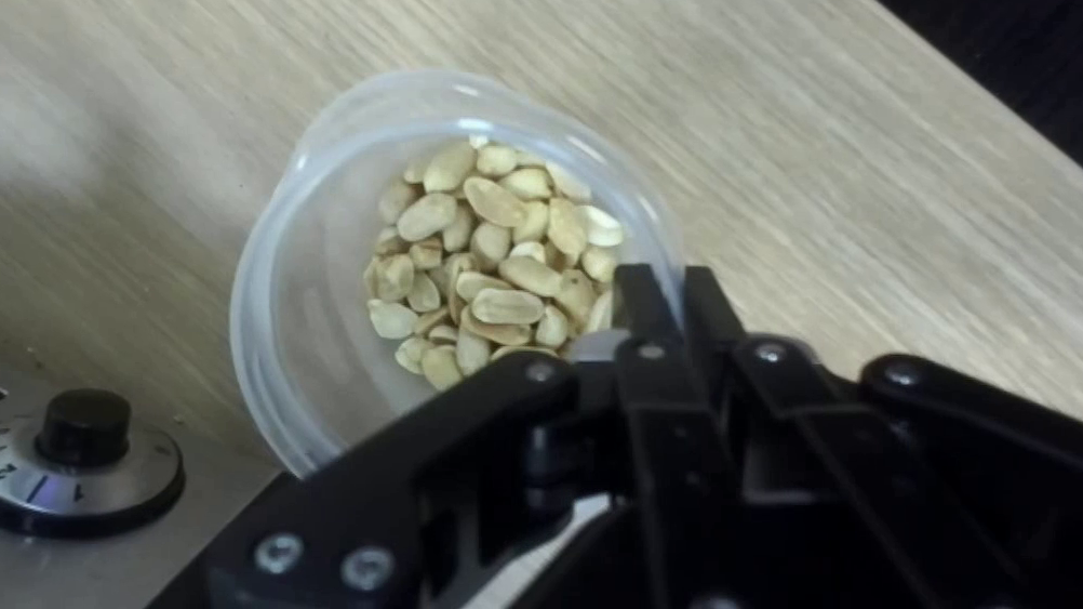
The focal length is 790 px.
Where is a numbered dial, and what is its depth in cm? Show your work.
Position in the image: (82, 431)
Edges: (69, 392), (69, 537)
Size in the image = 537 - 392 = 145 px
Real size ~ 3.7 cm
Depth = focal length * real size / size in the image = 790 * 3.7 / 145 = 20.2 cm
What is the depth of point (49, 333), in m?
0.260
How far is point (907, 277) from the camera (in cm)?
20.9
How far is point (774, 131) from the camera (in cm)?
20.8
